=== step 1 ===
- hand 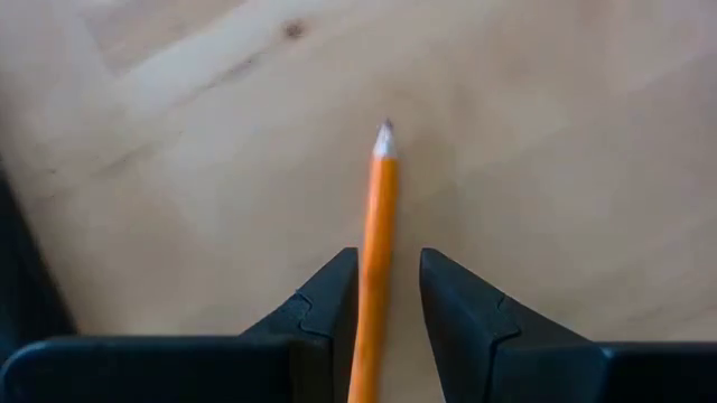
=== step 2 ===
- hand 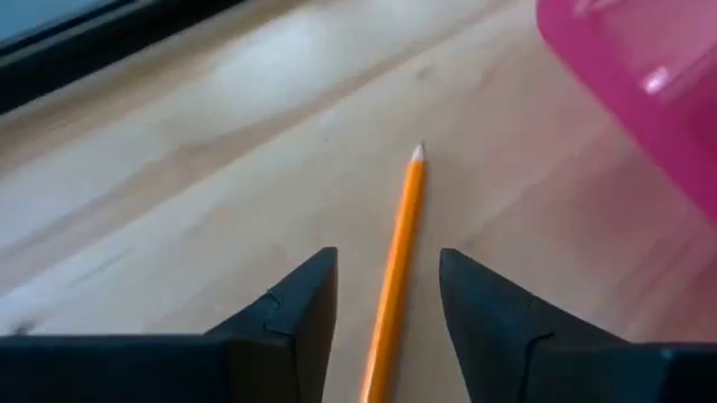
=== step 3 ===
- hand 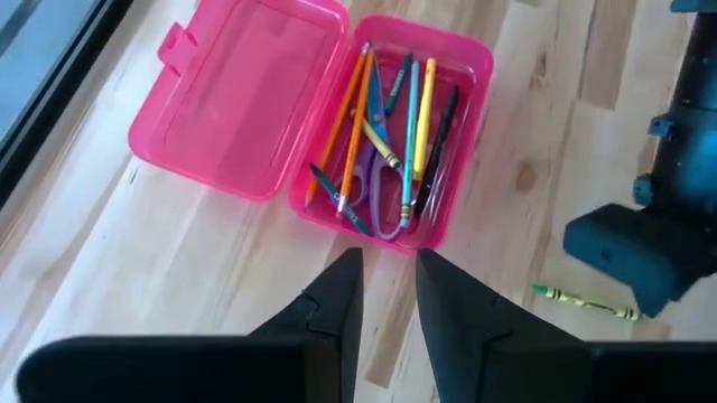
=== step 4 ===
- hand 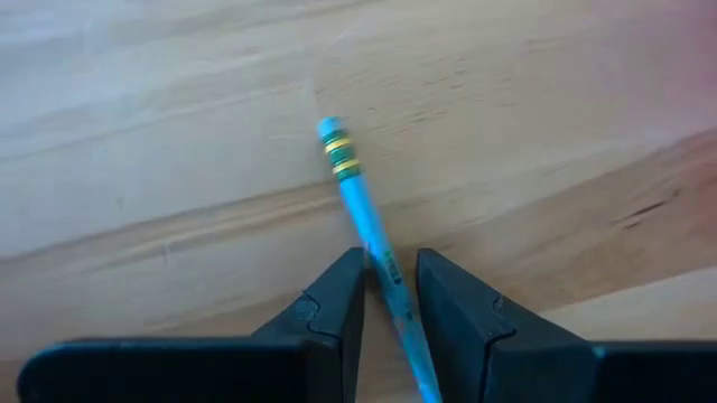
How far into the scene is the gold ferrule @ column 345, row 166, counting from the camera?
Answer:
It's 104 mm away.
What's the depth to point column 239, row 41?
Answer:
It's 108 mm away.
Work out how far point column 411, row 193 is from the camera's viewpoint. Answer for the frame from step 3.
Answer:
333 mm.
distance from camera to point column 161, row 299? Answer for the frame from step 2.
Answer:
It's 134 mm away.
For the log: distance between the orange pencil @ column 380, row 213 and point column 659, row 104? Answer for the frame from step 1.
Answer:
93 mm or so.
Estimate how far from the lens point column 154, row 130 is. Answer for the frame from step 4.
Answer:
Somewhere near 105 mm.
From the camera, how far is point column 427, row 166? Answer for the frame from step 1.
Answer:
Estimated at 117 mm.
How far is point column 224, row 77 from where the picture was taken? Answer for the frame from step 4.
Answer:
It's about 107 mm away.
